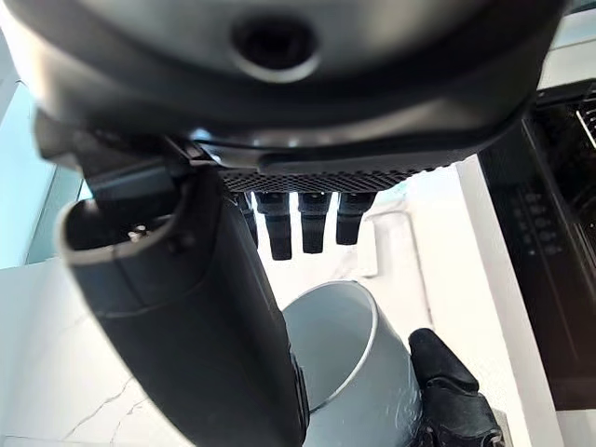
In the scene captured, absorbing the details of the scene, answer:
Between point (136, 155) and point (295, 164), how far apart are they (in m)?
0.030

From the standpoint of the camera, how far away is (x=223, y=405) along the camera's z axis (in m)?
0.070

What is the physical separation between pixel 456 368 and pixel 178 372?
0.433ft

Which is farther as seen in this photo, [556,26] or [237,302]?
[237,302]

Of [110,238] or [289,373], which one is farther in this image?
[289,373]

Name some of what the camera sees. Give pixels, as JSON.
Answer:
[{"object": "cup", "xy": [353, 366]}]

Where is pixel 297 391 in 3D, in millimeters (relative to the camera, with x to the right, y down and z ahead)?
(0, 53, 94)

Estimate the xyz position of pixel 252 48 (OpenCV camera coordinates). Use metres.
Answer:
(-0.007, -0.027, 0.041)

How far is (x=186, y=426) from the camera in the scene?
0.070m

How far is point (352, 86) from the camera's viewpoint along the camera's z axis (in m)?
0.045

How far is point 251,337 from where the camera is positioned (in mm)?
68

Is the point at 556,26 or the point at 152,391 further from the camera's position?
the point at 152,391

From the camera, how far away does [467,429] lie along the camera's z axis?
0.387ft

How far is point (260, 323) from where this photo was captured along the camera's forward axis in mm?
70

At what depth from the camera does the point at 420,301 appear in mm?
678

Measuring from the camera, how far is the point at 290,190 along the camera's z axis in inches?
3.93

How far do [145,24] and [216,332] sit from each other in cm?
5.5
